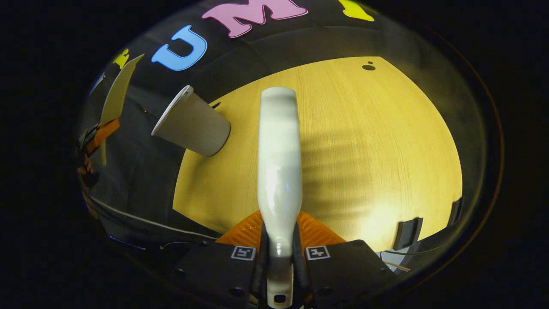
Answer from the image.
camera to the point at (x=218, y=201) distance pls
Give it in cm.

The camera is 39.0 cm from the point at (x=218, y=201).

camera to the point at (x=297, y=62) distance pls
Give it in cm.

The camera is 50.1 cm from the point at (x=297, y=62).

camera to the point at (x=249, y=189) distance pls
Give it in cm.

The camera is 35.1 cm from the point at (x=249, y=189).

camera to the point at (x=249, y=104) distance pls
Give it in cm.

The camera is 53.0 cm from the point at (x=249, y=104).

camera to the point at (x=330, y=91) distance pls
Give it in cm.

The camera is 35.7 cm from the point at (x=330, y=91).

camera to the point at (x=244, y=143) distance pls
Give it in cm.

The camera is 43.4 cm from the point at (x=244, y=143).

